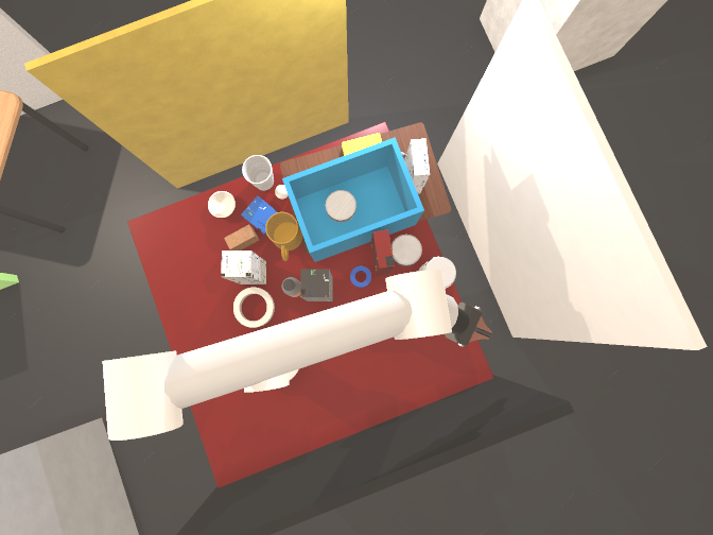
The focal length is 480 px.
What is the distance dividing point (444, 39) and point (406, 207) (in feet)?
4.134

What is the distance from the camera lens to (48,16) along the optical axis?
7.184ft

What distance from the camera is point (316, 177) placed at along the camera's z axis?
48.76 inches

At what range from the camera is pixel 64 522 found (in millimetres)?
1542

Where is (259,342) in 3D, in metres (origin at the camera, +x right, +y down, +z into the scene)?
(-0.155, 0.119, 0.760)

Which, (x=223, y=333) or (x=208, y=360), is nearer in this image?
(x=208, y=360)

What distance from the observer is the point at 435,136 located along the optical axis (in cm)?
213.1

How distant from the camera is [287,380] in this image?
110.2 cm

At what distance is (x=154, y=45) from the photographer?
120.3 cm

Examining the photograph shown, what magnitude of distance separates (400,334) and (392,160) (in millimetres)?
581

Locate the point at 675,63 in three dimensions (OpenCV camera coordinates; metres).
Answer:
(1.412, -0.906, 2.179)

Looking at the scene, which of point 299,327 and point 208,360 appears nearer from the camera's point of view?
point 208,360

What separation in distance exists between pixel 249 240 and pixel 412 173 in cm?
46.6

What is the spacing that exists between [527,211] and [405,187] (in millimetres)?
433

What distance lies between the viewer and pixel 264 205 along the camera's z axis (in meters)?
1.326

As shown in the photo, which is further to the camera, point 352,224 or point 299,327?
point 352,224

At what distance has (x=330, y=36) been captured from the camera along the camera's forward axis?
1.468 metres

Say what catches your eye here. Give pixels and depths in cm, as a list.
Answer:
- mug [283,233]: 134.1 cm
- box [382,253]: 116.7 cm
